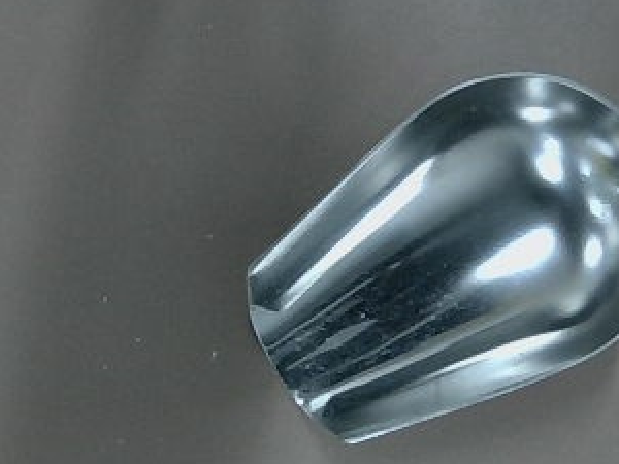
Tell me if the point at x=54, y=413 is nearer to the camera than 70 centimetres. Write 1 for yes and 0 for no. Answer: 1
distance from the point at x=566, y=456 to the point at x=566, y=149? Answer: Approximately 11.0 centimetres.
20 centimetres: is the point at x=566, y=149 farther than that from the camera? Write 1 for yes and 0 for no. Answer: 1
distance the point at x=454, y=168 and the point at x=54, y=413 Answer: Somewhere around 16.6 centimetres.
Camera-to-point at x=566, y=456 range? Answer: About 33.1 centimetres from the camera.
How much distance lies between the point at x=368, y=322 and the point at x=518, y=60, point to point? Answer: I get 11.2 centimetres.
The point at x=399, y=50 — depth? Answer: I'd say 34.8 centimetres.
